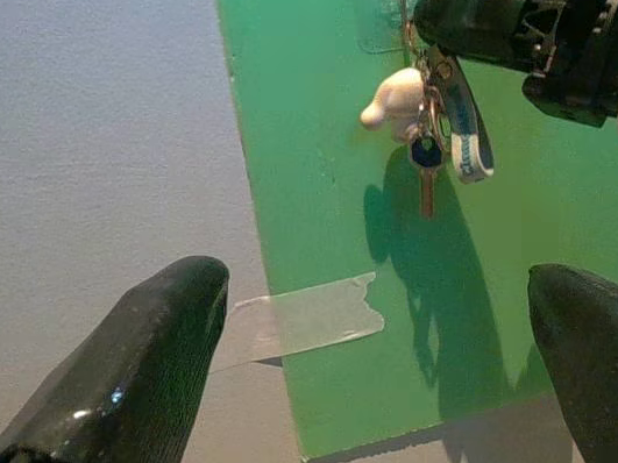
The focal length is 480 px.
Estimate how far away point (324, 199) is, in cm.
29.7
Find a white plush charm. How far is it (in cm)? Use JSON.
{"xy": [398, 98], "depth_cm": 24.1}
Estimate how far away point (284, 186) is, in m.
0.289
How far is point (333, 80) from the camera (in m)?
0.275
